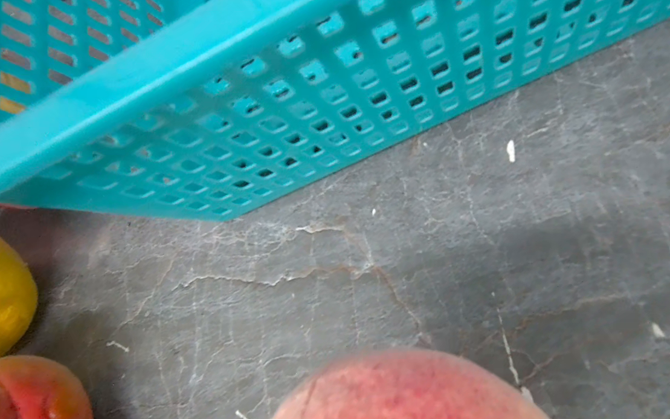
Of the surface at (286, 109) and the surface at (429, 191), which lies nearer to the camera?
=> the surface at (286, 109)
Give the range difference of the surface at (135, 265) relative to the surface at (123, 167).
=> 10 cm
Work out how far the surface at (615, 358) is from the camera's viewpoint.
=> 12 cm
